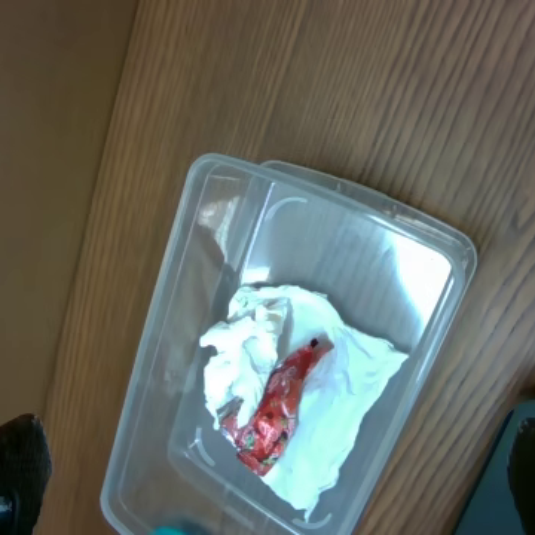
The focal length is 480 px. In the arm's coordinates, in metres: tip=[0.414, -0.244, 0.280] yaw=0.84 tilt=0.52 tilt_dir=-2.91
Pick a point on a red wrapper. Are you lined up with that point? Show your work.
Red wrapper: at (259, 439)
Going straight down, the gripper lands at: (444, 265)
Offset right in the image ≈ -0.140 m
Offset up in the image ≈ -0.156 m
Image right, in the arm's axes = (cos(yaw), sin(yaw)) = (cos(0.84), sin(0.84)) = (0.667, 0.745)
Image up, in the arm's axes = (-sin(yaw), cos(yaw)) = (-0.745, 0.667)
Move = offset right · image right + offset up · image up = -0.140 · (0.667, 0.745) + (-0.156) · (-0.745, 0.667) = (0.023, -0.208) m
Goal = tip + move = (0.414, -0.244) + (0.023, -0.208) = (0.437, -0.452) m
Length of the move = √(0.023² + (-0.208)²) = 0.209 m
Lined up (within 0.02 m)? 0.209 ≥ 0.02, so no
